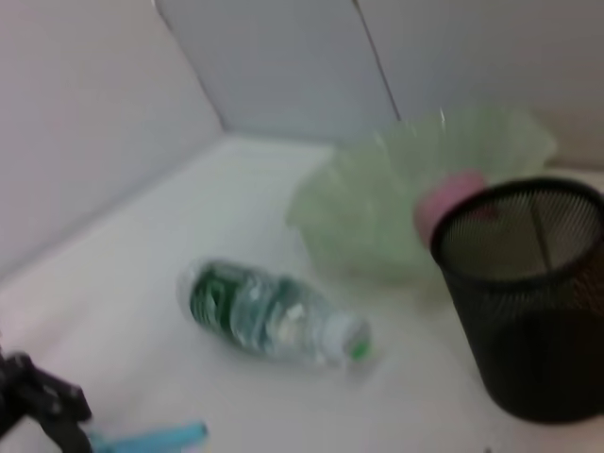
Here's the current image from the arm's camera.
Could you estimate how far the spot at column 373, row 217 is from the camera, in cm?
Roughly 52.6 cm

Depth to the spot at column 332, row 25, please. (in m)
Roughly 0.574 m

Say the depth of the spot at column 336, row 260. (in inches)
Roughly 18.6 in

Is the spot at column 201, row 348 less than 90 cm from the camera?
Yes

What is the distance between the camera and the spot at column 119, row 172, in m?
Roughly 0.834 m

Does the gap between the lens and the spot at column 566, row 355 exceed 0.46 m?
No

